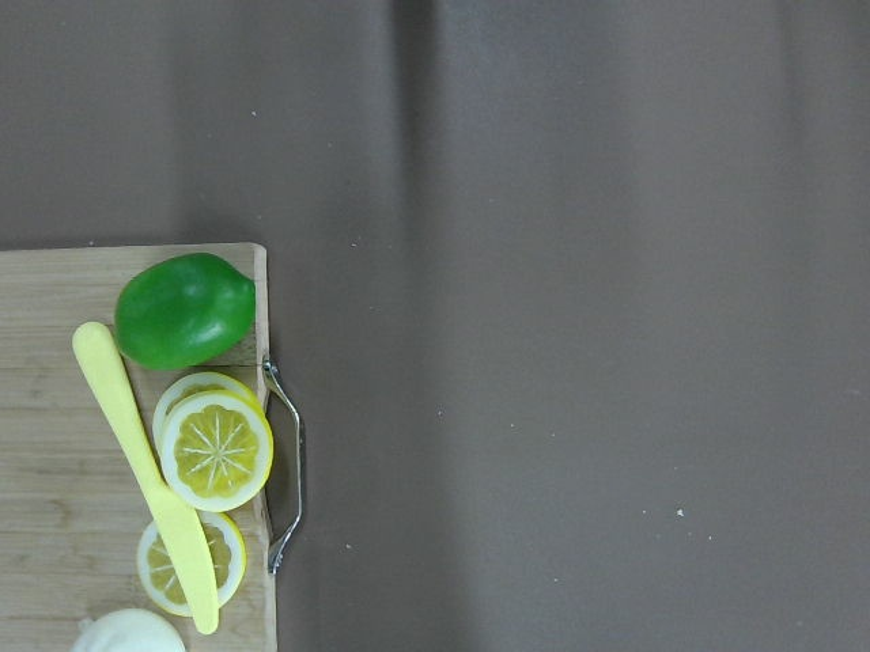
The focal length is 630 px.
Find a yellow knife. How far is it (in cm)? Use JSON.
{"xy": [95, 349], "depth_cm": 32.6}
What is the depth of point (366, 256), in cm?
34.0
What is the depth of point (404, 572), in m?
0.338
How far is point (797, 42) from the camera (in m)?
0.321
